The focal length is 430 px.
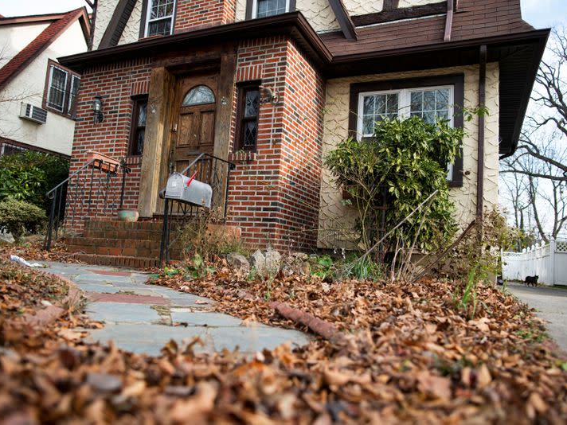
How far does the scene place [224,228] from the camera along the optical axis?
5.52 m

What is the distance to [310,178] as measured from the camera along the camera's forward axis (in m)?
6.89

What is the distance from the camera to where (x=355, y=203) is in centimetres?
663

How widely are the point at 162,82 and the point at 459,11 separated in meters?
4.97

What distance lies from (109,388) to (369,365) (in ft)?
3.26

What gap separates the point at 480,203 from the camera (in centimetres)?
611

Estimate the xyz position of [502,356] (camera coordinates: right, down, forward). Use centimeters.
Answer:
(95, 62, 186)

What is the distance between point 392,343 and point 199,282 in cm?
257

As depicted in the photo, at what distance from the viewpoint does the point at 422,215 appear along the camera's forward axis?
17.5ft

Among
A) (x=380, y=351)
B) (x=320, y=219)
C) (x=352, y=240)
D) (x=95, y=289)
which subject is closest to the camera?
(x=380, y=351)

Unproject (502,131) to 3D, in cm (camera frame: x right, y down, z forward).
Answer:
(516, -191, 1019)

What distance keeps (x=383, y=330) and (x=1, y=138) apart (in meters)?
12.1

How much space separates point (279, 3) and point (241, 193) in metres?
4.07

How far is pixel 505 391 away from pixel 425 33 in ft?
21.5

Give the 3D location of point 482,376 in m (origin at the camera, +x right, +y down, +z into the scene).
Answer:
(0.70, 0.58, 1.52)

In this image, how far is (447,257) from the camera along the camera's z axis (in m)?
5.17

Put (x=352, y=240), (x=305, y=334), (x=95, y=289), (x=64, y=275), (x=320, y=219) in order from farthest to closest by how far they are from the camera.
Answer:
1. (x=320, y=219)
2. (x=352, y=240)
3. (x=64, y=275)
4. (x=95, y=289)
5. (x=305, y=334)

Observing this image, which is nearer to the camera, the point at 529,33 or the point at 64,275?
the point at 64,275

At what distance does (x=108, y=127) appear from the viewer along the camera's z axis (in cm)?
750

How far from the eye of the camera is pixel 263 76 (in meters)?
6.27

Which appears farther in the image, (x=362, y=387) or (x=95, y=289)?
(x=95, y=289)

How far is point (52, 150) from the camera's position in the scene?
12.5m

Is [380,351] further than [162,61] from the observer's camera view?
No
